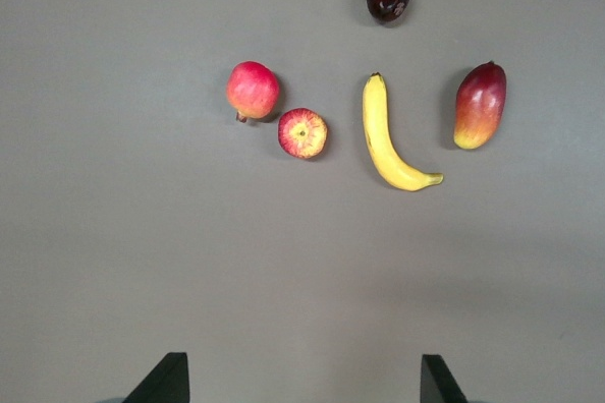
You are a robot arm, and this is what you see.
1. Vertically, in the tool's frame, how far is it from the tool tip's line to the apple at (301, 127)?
up 16.7 centimetres
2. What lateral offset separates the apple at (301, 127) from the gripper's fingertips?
left 2.9 centimetres
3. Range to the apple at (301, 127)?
56.3 centimetres
